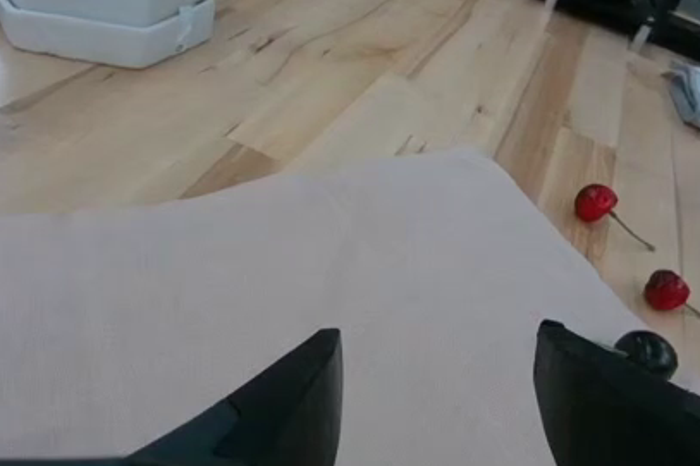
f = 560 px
For the fingertips to be even with the beige cloth at pixel [40, 334], the arm must advance 7.4 cm.
Only counting the approach direction, the small red cherry at pixel [666, 291] is forward of the fingertip plane by 16.2 cm.
The lateral move that lines the hand up with the small red cherry at pixel [666, 291] is 13.2 cm to the right.
